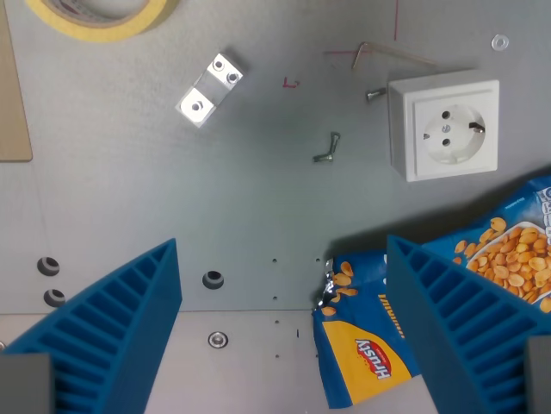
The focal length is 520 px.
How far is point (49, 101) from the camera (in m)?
0.382
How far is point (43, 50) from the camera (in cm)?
36.8
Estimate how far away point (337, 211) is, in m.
0.415
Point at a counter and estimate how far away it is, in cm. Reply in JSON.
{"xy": [258, 198], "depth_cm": 41.1}
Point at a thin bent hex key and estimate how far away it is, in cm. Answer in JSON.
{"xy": [408, 56], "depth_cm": 37.0}
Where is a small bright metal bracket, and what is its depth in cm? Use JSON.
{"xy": [210, 89], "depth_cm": 35.6}
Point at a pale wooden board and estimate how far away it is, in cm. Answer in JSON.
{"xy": [13, 103], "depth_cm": 38.3}
